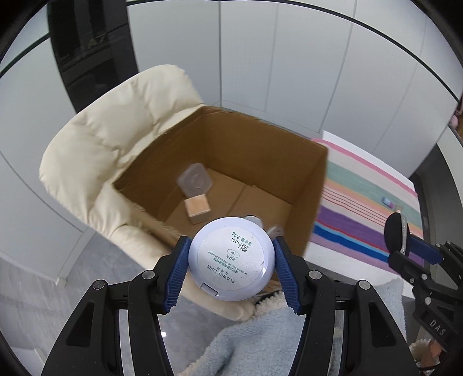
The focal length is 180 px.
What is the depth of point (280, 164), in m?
0.405
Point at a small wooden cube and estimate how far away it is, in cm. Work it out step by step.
Pixel: (198, 209)
Edges: (194, 196), (202, 221)
Size in the image = √((202 − 194)² + (221 − 196)²) = 26 px
Real size ≈ 6.5 cm
Distance = focal length × real size ÷ size in the image = 180 × 6.5 ÷ 26 = 45.0 cm
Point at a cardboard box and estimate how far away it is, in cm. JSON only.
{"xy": [267, 173], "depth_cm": 44.9}
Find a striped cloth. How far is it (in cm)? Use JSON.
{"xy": [352, 216], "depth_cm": 42.5}
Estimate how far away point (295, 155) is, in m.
0.364
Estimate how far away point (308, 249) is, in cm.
37.9
